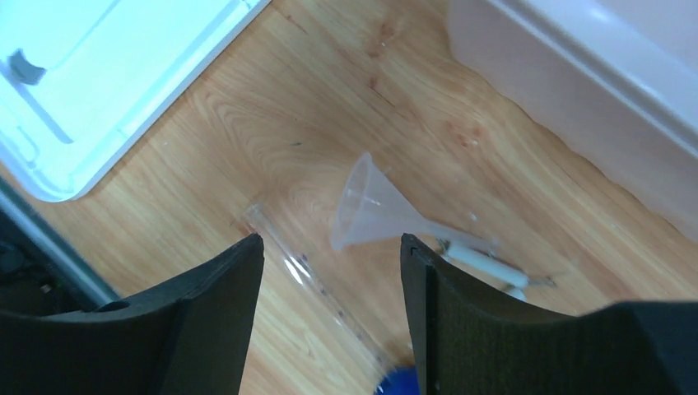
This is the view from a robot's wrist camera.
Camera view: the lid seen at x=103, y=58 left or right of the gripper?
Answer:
left
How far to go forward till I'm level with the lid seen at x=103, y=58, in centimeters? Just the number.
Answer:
17.0
